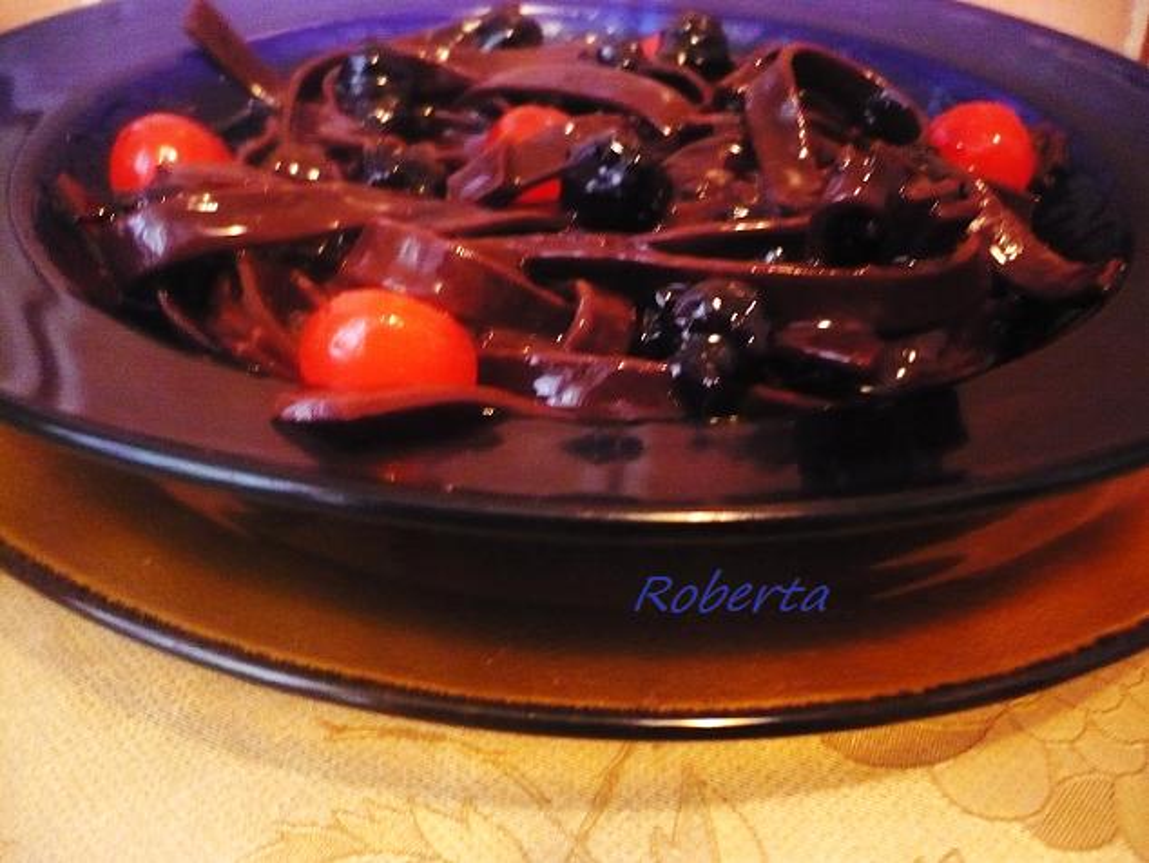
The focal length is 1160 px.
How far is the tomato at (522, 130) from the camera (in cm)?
21.7
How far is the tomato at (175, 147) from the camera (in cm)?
21.3
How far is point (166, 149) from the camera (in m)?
0.203
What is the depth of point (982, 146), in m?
0.222
